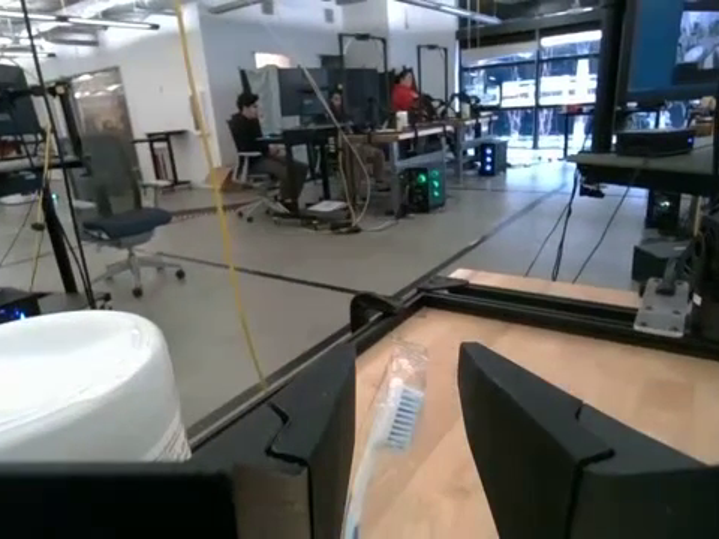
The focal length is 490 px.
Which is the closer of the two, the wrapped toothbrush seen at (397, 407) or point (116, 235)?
It looks like the wrapped toothbrush seen at (397, 407) is nearer.

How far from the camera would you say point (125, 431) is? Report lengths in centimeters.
15.5 centimeters or so.

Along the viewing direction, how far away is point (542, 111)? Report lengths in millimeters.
Approximately 5495 millimeters.

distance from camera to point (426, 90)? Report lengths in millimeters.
Approximately 5770 millimeters.

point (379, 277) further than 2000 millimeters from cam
yes

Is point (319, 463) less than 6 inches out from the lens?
yes

